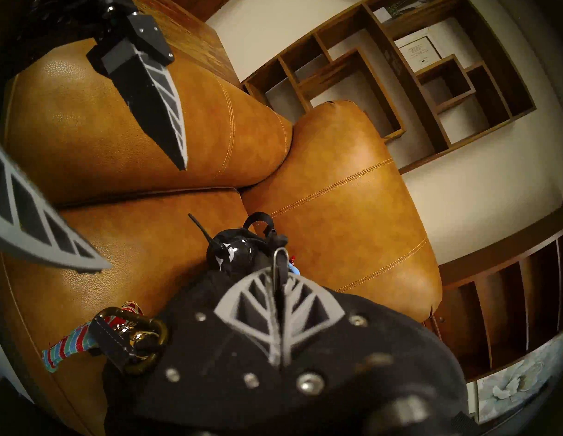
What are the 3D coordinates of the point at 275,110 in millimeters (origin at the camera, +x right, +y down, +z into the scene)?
(-51, -902, 1814)

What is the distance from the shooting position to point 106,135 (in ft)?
0.74

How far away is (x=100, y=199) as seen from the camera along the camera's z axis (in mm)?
300

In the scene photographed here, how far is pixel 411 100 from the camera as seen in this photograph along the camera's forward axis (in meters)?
1.40

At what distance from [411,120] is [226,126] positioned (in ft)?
5.04

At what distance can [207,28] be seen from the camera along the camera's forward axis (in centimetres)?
104.5

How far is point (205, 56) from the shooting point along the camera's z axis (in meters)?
0.89

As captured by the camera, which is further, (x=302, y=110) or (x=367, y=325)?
(x=302, y=110)

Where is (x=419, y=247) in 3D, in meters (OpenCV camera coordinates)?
(0.432, 0.092, 0.676)

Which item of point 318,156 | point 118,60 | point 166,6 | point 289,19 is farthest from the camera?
point 289,19

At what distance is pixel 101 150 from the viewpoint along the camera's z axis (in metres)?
0.23

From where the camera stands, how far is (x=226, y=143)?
425 mm

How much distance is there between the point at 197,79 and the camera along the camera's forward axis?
1.161 ft

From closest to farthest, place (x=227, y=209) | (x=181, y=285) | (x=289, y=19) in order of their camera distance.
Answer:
(x=181, y=285), (x=227, y=209), (x=289, y=19)

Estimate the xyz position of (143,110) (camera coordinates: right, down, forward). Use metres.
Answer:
(-0.082, -0.063, 0.121)

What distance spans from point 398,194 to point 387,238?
14.8 centimetres

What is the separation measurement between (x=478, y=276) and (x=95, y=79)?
70.71 inches

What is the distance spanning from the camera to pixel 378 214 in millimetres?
652

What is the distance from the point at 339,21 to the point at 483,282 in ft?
6.51

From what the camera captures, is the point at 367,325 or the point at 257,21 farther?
the point at 257,21

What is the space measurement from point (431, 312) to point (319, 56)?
71.31 inches

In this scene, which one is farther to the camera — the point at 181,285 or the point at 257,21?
the point at 257,21

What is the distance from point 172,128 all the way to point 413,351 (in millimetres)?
151
